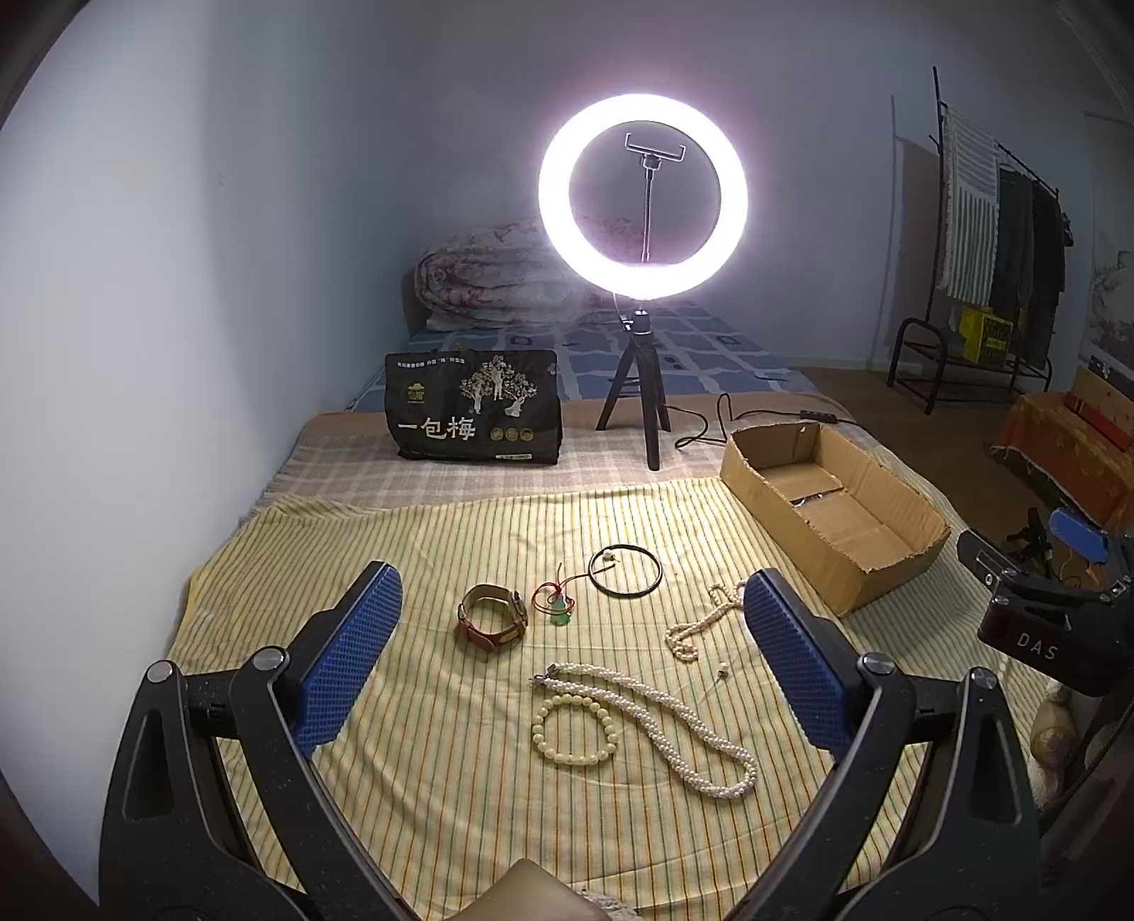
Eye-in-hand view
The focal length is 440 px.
Q: Is the black bag or the cardboard box at x=856, y=529 the nearer one?
A: The cardboard box
Q: Say the depth of the brown leather watch. Use centimetres.
A: 37.0cm
Q: would the black bag be more than 30cm across
(Y/N)
A: N
Q: How far does the brown leather watch at x=482, y=593 sit from the cardboard box at x=856, y=529, in centimetres?
A: 41.6cm
Q: How far back from the lens is the tripod at x=639, y=353, in centimetres?
A: 55.3cm
